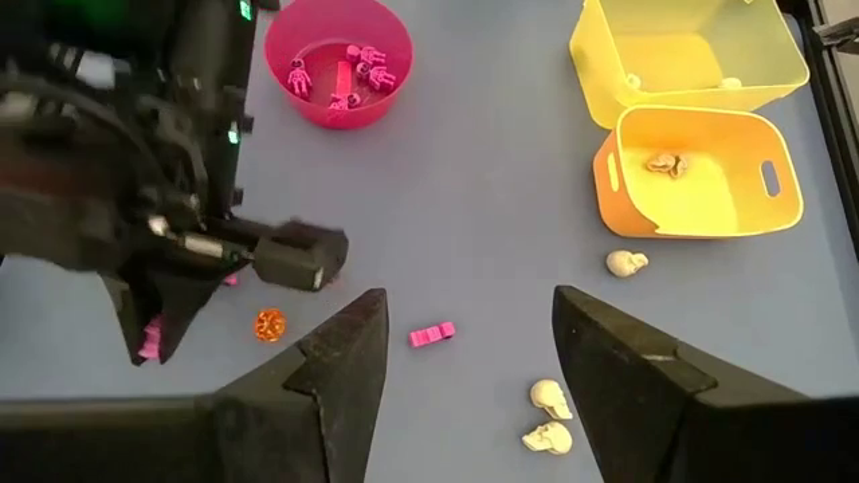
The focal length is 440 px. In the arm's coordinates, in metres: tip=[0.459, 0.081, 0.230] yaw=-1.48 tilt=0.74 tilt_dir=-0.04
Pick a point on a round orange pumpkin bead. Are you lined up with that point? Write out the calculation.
Round orange pumpkin bead: at (270, 324)
Where the gripper would land, going straight down: (406, 376)
Error right in the picture ~ -0.097 m
Error up in the picture ~ 0.033 m
Picture right, in the arm's axes = (cos(yaw), sin(yaw)) = (cos(-1.48), sin(-1.48)) = (0.091, -0.996)
Picture up, in the arm's axes = (-sin(yaw), cos(yaw)) = (0.996, 0.091)
Move = error right * picture right + error up * picture up = -0.097 * (0.091, -0.996) + 0.033 * (0.996, 0.091) = (0.024, 0.100) m
Target = tip + move = (0.459, 0.081) + (0.024, 0.100) = (0.483, 0.181) m
Distance to move = sqrt(0.024**2 + 0.100**2) = 0.103 m
Lined up (within 0.02 m)? 0.103 >= 0.02, so no
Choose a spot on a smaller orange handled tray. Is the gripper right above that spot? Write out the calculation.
Smaller orange handled tray: at (702, 171)
Where the gripper would land, going straight down: (406, 376)
Error right in the picture ~ 0.278 m
Error up in the picture ~ 0.189 m
Picture right, in the arm's axes = (cos(yaw), sin(yaw)) = (cos(-1.48), sin(-1.48)) = (0.091, -0.996)
Picture up, in the arm's axes = (-sin(yaw), cos(yaw)) = (0.996, 0.091)
Move = error right * picture right + error up * picture up = 0.278 * (0.091, -0.996) + 0.189 * (0.996, 0.091) = (0.214, -0.260) m
Target = tip + move = (0.459, 0.081) + (0.214, -0.260) = (0.673, -0.179) m
Distance to move = sqrt(0.214**2 + (-0.260)**2) = 0.337 m
Lined up (within 0.02 m)? 0.337 >= 0.02, so no
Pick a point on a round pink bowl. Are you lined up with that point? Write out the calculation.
Round pink bowl: at (337, 61)
Where the gripper would land, going straight down: (406, 376)
Error right in the picture ~ -0.069 m
Error up in the picture ~ 0.267 m
Picture right, in the arm's axes = (cos(yaw), sin(yaw)) = (cos(-1.48), sin(-1.48)) = (0.091, -0.996)
Picture up, in the arm's axes = (-sin(yaw), cos(yaw)) = (0.996, 0.091)
Move = error right * picture right + error up * picture up = -0.069 * (0.091, -0.996) + 0.267 * (0.996, 0.091) = (0.260, 0.093) m
Target = tip + move = (0.459, 0.081) + (0.260, 0.093) = (0.719, 0.174) m
Distance to move = sqrt(0.260**2 + 0.093**2) = 0.276 m
Lined up (within 0.02 m)? 0.276 >= 0.02, so no
